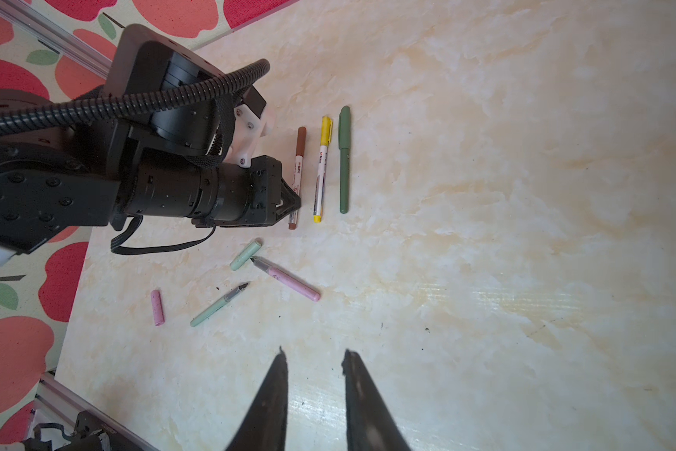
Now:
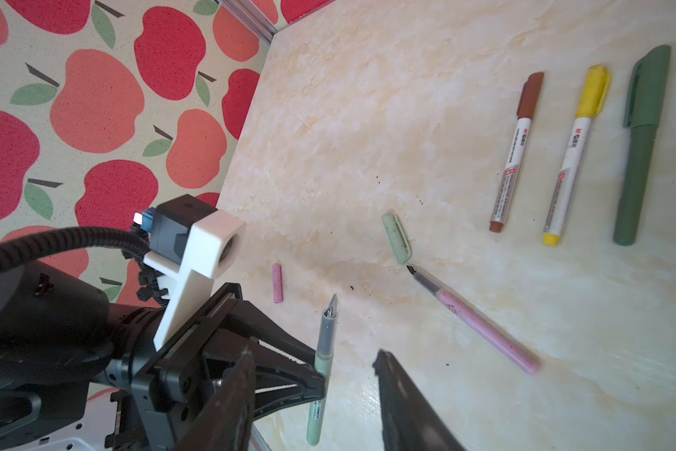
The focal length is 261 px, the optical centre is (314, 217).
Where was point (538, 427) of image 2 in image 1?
[324, 331]
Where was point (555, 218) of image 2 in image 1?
[316, 205]
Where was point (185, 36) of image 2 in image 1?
[18, 86]
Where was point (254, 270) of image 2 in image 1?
[134, 304]
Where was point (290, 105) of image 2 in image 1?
hidden
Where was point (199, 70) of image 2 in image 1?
hidden
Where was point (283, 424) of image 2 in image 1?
[176, 427]
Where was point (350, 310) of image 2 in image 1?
[218, 306]
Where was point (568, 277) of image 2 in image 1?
[328, 238]
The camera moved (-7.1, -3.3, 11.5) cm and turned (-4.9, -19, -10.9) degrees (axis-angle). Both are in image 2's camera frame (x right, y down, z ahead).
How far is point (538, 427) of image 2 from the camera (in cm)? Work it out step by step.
In image 1: (324, 331)
Lens distortion: small, but non-square pixels can throw off triangulation
Depth ~ 18.9 cm
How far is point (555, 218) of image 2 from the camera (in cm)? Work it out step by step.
In image 1: (316, 205)
Lens distortion: small
Without the rotation = (316, 205) rotated by (4.9, 19, 10.9) degrees = (411, 190)
Disparity in x = 411 - 555 = -144 px
Pixels from centre = 411 - 314 = 97 px
Depth = (focal length * move right - pixels from centre * move ahead) / disparity = (261 * (-7.1) - 97 * 11.5) / (-144) = (-1853.1 - 1115.5) / (-144) = -2968.6 / (-144) = 20.6 cm
